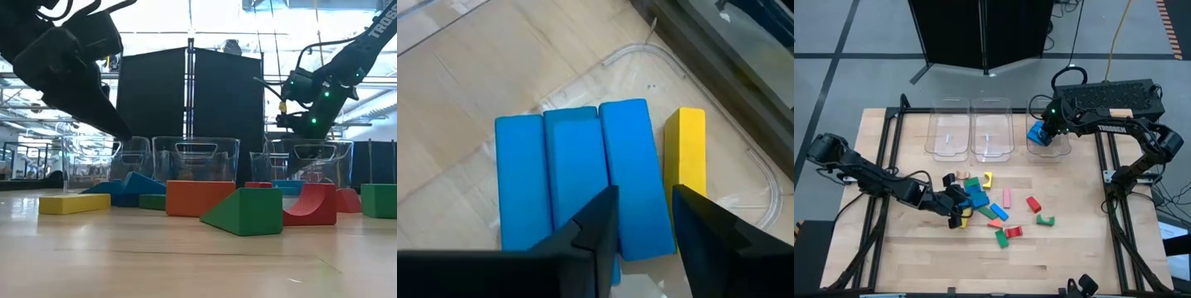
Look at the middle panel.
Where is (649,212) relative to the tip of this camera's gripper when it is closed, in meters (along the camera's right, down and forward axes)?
(0.005, 0.011, 0.016)

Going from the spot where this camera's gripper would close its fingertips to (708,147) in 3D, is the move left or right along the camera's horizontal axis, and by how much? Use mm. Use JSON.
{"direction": "right", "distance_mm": 51}

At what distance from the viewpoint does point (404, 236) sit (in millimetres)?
148

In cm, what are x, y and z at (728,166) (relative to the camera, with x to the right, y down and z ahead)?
(8.4, 1.1, 16.3)

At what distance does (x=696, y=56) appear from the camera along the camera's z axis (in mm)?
169

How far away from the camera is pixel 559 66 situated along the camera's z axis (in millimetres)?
174

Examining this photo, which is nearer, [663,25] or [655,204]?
[655,204]

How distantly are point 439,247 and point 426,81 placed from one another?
95 mm

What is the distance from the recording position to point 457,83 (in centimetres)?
16.8

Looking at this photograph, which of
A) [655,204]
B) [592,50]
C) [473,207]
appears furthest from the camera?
[592,50]

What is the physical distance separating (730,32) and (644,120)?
0.335 feet

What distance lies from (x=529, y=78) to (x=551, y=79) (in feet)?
0.044

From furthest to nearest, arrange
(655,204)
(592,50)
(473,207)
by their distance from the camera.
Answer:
1. (592,50)
2. (473,207)
3. (655,204)

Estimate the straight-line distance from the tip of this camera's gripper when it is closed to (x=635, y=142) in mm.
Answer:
32

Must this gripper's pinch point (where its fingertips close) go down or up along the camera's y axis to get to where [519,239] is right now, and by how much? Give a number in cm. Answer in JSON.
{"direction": "down", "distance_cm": 2.4}

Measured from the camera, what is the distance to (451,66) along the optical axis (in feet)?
0.557

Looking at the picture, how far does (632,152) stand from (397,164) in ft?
0.423

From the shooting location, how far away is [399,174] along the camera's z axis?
155mm

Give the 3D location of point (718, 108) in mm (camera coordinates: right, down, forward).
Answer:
(82, -27, 171)

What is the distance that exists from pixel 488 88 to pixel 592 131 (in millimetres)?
78

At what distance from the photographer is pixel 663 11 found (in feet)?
0.570

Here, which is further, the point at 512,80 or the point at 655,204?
the point at 512,80

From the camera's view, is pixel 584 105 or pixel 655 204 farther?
pixel 584 105

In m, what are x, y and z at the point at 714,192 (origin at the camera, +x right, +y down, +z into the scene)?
(0.074, 0.027, 0.159)

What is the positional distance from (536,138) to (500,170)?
0.024m

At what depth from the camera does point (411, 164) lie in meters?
0.157

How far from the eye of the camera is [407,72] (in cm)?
16.7
